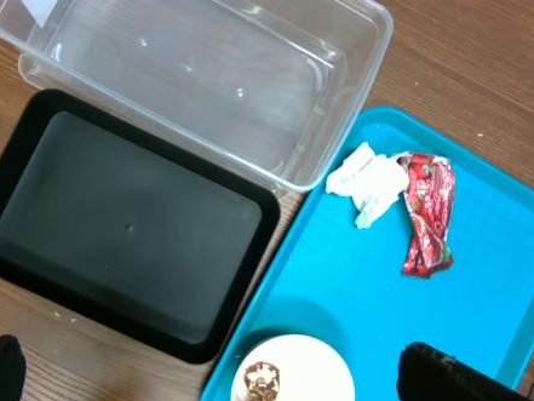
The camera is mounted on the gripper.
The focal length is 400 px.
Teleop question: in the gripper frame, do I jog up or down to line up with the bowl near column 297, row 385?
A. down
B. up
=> A.
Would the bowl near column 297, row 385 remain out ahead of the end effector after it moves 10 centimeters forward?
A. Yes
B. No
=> A.
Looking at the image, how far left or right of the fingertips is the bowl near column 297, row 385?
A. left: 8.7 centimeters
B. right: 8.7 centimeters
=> B.
